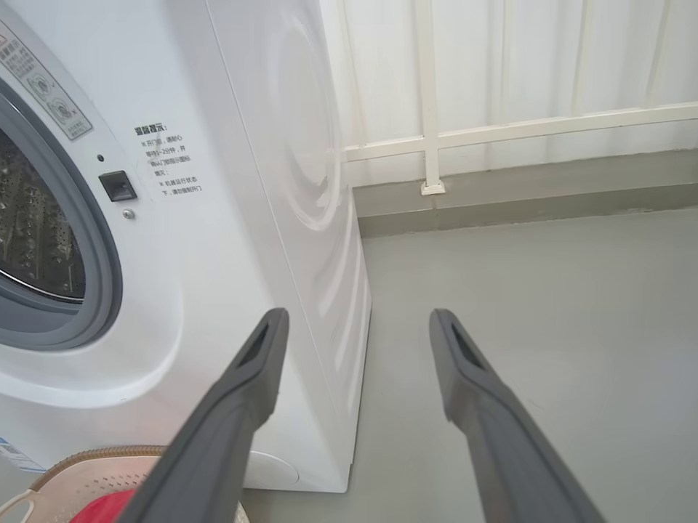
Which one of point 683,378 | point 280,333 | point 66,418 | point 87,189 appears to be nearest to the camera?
point 280,333

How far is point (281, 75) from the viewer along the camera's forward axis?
33.4cm

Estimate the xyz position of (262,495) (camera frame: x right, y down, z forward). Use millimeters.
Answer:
(-128, 349, 527)

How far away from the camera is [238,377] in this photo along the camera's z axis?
0.248 ft

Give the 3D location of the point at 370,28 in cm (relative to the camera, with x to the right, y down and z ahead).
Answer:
(5.7, -60.9, 91.7)

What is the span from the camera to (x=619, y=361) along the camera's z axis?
0.58 meters

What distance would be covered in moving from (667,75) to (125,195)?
129.9cm

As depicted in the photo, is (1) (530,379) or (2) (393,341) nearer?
(1) (530,379)

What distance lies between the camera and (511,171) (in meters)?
1.11

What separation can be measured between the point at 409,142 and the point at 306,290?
785 mm

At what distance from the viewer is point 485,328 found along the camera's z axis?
0.71 m

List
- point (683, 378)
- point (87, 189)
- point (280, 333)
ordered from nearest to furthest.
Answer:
point (280, 333) → point (87, 189) → point (683, 378)

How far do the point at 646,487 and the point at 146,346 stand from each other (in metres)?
0.62

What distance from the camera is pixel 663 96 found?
950 mm

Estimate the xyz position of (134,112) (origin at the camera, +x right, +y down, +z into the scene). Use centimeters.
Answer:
(-13.5, -9.4, 22.0)

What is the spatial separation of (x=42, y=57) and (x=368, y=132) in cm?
92.8

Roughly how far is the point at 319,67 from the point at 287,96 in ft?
0.49

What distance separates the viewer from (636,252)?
2.587ft

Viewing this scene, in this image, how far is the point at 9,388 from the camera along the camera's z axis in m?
0.45

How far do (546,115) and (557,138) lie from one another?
0.356ft

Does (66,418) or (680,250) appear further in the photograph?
(680,250)

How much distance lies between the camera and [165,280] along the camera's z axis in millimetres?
313

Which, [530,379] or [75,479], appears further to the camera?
[530,379]
